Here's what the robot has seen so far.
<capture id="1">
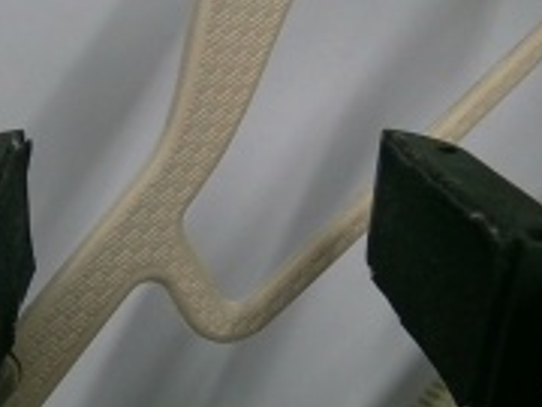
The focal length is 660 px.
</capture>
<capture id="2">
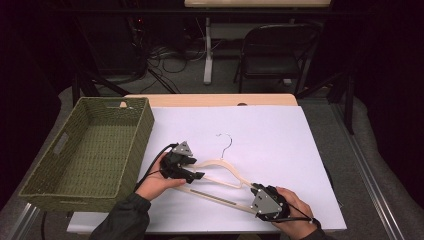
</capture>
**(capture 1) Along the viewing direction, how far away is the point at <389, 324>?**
6.3 inches.

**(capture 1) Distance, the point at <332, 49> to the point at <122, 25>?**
2.3 inches.

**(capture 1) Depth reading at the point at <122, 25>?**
6.8 inches.

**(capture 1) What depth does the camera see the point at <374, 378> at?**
6.1 inches.

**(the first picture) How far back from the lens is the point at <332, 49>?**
7.3 inches.

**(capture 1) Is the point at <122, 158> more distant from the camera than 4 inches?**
Yes.

